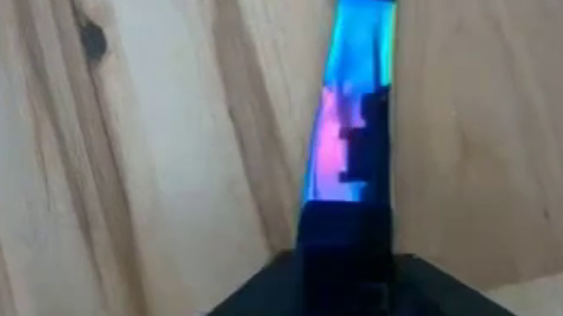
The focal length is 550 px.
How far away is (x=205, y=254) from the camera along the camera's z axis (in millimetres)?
106

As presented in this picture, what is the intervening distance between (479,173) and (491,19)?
0.03 m

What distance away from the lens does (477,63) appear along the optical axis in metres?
0.10

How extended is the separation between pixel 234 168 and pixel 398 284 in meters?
0.04

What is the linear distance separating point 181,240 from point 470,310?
5.6cm

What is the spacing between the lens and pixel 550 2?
0.10 metres

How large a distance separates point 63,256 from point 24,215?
0.01 meters

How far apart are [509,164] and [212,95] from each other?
0.06m

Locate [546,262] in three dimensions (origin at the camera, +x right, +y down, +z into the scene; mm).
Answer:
(48, 19, 96)

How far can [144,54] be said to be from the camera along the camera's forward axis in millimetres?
107

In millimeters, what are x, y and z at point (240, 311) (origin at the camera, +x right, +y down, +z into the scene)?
(-6, 22, 77)

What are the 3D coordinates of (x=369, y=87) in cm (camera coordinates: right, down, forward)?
(1.5, -1.2, 9.7)

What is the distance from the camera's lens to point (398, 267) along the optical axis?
95 mm

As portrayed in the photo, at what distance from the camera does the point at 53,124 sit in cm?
11.1

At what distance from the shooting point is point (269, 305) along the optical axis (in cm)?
7.9

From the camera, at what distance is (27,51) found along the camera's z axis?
11.1cm

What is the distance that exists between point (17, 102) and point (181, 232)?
0.04 meters

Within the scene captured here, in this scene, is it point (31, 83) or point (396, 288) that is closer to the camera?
point (396, 288)

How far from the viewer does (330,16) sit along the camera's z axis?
101 millimetres
